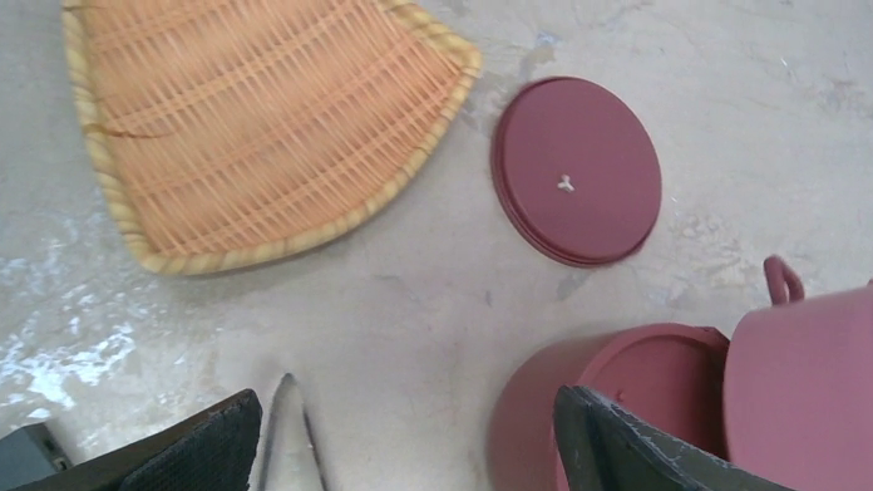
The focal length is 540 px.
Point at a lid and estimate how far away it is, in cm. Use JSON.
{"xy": [572, 156], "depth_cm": 39.1}
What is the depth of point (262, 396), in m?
0.305
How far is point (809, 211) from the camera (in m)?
0.487
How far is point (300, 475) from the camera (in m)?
0.307
